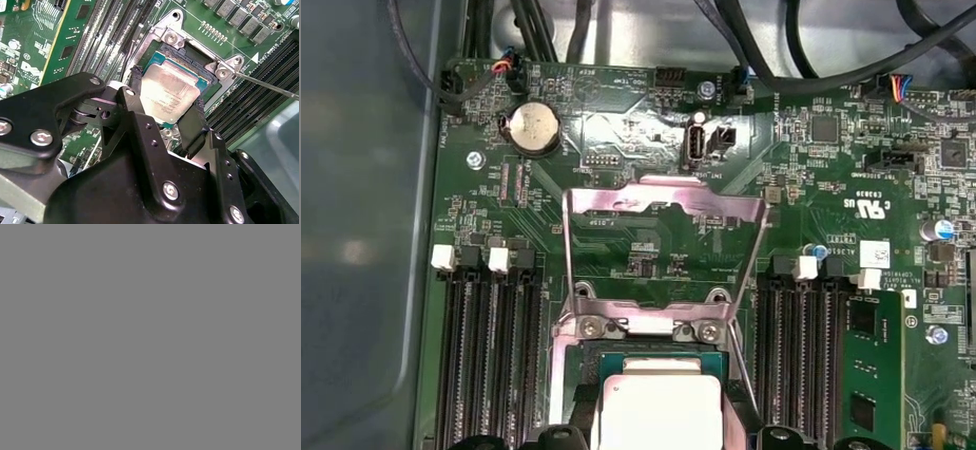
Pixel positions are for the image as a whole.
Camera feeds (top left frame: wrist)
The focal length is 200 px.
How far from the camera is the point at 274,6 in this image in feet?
0.40

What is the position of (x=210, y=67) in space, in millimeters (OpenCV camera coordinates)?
(46, -33, 146)

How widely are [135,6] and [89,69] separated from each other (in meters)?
0.06

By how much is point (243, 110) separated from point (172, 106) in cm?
6.4

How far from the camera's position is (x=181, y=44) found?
137 mm

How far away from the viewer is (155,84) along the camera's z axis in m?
0.14

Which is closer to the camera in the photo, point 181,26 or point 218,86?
point 181,26

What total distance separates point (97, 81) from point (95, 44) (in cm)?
5.0

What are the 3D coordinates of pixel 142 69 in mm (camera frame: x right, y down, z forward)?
(-6, -32, 145)

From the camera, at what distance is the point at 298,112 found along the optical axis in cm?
15.7

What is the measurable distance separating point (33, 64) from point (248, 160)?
171 mm

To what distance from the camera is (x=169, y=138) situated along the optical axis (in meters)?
0.19

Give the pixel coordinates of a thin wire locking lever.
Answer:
(273, 88)

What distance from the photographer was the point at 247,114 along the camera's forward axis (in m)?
0.17

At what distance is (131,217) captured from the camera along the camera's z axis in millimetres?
56

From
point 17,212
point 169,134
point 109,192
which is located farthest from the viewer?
point 17,212

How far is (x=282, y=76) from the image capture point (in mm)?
147

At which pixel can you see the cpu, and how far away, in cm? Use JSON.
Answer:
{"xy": [166, 93], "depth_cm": 14.2}

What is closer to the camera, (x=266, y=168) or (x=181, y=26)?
(x=181, y=26)
